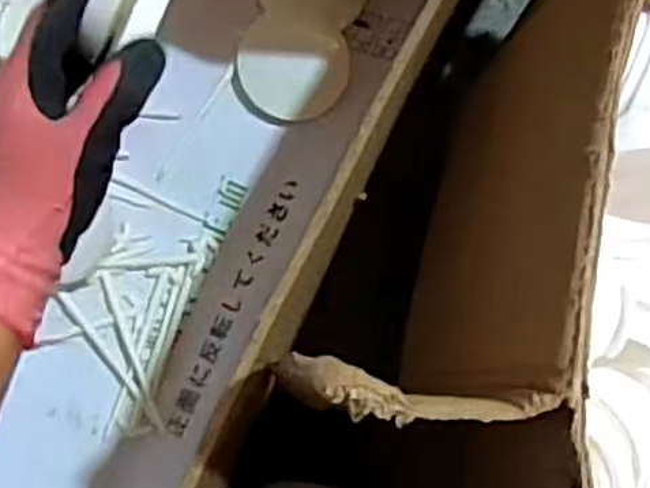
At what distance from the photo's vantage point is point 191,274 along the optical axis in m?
0.659

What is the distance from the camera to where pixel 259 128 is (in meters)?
0.671

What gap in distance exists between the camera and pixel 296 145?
675 mm

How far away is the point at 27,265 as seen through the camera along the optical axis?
1.285ft

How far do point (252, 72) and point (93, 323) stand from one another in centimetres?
21.8

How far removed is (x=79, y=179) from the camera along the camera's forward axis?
15.26 inches

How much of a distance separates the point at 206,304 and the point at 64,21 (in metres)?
0.293

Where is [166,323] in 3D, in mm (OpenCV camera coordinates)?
(-116, 58, 656)

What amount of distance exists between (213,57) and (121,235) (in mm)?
149

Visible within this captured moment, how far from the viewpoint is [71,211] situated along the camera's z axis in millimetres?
391

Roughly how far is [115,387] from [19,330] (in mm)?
259

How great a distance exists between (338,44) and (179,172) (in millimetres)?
153

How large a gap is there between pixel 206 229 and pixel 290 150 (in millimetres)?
87

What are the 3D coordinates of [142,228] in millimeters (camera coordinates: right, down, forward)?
(-134, -12, 657)

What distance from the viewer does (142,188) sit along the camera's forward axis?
657 mm

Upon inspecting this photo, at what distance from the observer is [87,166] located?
0.388m

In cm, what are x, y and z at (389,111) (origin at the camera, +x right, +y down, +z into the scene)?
(3.2, -6.6, 44.0)

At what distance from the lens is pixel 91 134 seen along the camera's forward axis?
384mm
